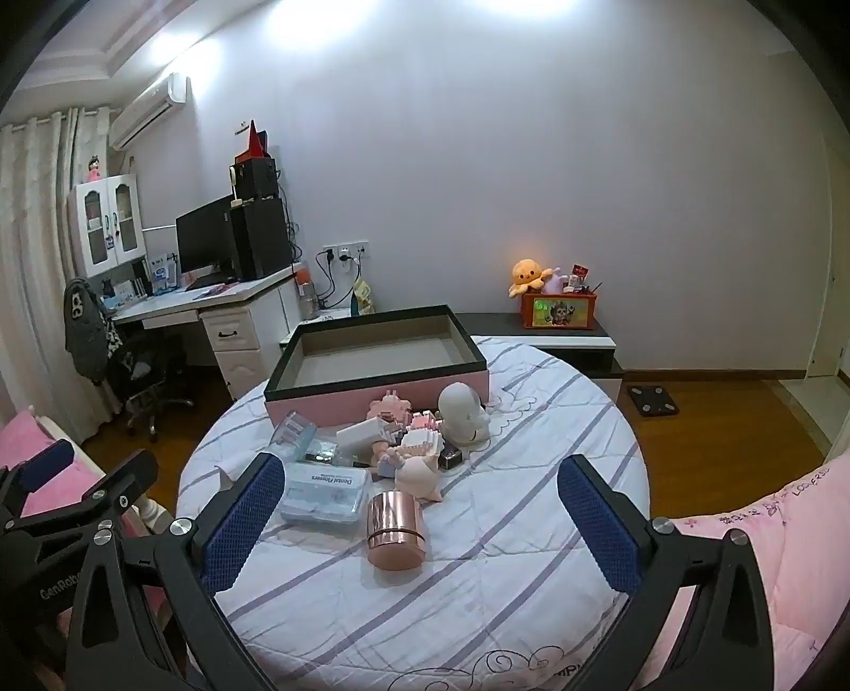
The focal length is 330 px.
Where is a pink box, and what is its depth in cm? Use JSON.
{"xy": [338, 365], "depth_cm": 53.8}
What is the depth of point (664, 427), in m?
1.239
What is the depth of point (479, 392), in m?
0.407
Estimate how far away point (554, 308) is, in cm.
130.8
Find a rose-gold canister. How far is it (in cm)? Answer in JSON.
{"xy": [393, 521], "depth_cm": 22.6}
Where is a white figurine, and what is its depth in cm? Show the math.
Pixel: (465, 418)
Edge pixels: (460, 382), (467, 445)
Span in the image = sqrt((467 - 460)^2 + (445 - 382)^2) = 63 px
True span: about 6.9 cm
Depth = focal length * true span / span in the image = 330 * 6.9 / 63 = 36.1 cm
